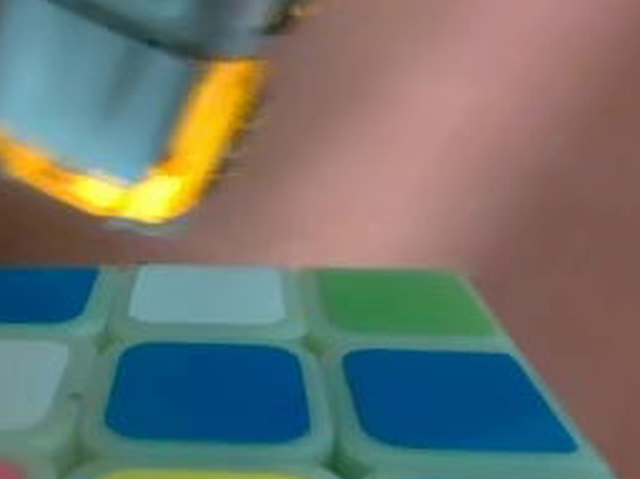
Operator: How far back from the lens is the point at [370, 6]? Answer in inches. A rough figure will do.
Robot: Its depth is about 8 in.
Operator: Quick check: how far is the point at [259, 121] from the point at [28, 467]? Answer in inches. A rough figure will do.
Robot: Roughly 6 in.
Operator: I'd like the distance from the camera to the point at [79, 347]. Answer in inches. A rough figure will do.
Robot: That's 3 in.
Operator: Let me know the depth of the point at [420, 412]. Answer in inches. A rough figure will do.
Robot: I'd say 3 in.
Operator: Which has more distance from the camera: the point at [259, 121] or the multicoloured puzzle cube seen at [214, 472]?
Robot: I'd go with the point at [259, 121].
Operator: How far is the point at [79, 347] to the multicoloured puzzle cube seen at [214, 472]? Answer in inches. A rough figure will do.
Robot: That's roughly 1 in.
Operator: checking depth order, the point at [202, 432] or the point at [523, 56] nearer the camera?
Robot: The nearer one is the point at [202, 432].
